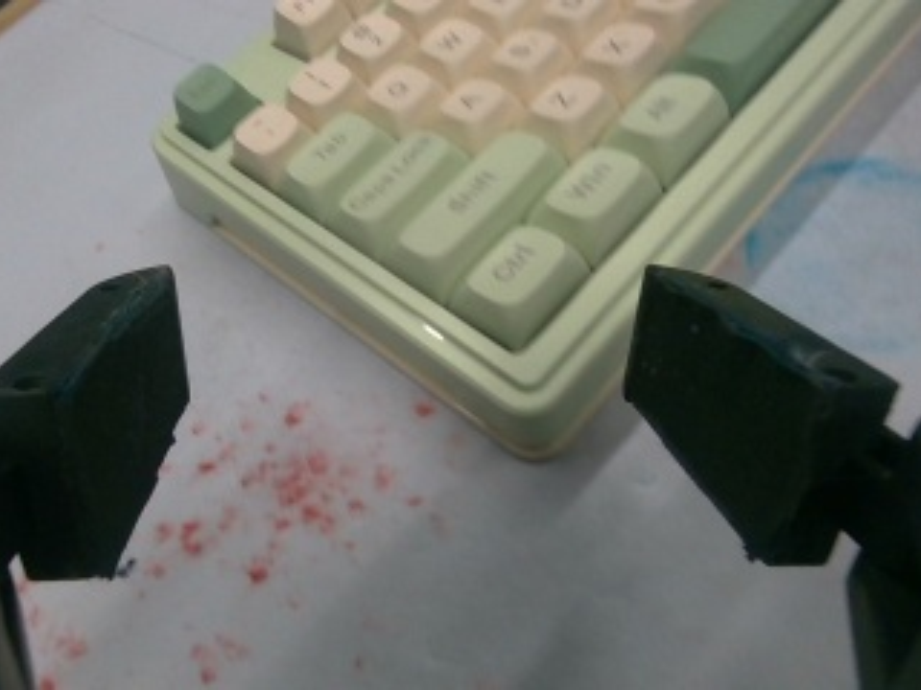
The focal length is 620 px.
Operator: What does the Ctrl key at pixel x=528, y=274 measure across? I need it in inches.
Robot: 0.9 in
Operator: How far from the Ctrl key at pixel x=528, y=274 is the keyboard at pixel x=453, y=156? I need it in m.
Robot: 0.038 m
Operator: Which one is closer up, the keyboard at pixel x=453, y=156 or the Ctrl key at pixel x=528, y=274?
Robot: the Ctrl key
